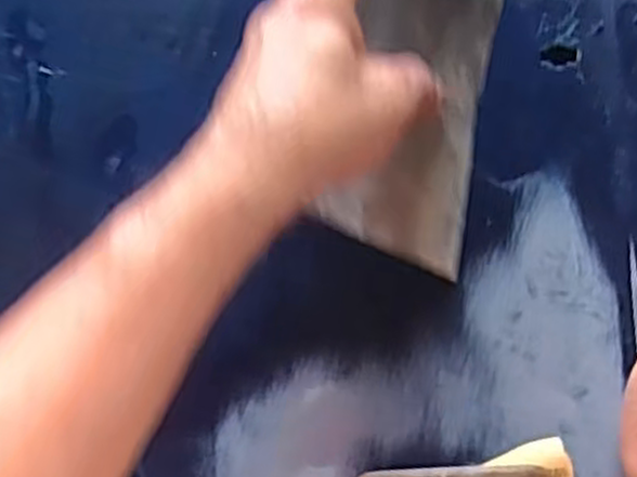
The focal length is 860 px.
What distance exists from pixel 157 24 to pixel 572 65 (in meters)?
0.224

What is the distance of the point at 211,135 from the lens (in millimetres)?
325

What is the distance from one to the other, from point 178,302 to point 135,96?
0.656ft

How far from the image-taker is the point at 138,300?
0.293 m

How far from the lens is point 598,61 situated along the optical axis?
16.68 inches

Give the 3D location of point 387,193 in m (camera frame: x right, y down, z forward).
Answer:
(0.032, -0.021, 0.399)

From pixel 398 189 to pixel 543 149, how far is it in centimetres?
8.3

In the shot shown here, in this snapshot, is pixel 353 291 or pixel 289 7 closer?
pixel 289 7

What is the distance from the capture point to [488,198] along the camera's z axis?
16.90 inches

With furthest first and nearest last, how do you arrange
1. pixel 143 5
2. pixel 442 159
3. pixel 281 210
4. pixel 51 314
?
pixel 143 5 > pixel 442 159 > pixel 281 210 > pixel 51 314

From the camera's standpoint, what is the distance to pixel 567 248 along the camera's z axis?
421 mm

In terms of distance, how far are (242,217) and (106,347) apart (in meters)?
0.066

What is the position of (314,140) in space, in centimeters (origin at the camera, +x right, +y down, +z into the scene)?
(-0.1, -3.8, 32.8)

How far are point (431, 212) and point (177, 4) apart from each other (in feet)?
0.601

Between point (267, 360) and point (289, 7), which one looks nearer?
point (289, 7)

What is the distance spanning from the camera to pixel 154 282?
0.296 meters

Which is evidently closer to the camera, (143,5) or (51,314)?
(51,314)

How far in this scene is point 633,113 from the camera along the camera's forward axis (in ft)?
1.370

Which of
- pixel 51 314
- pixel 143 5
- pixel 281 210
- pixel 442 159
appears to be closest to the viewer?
pixel 51 314

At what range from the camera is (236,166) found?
12.43 inches

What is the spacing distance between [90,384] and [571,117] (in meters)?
0.269

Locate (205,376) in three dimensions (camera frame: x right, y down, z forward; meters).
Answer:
(-0.058, 0.071, 0.453)

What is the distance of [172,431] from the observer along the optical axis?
454mm
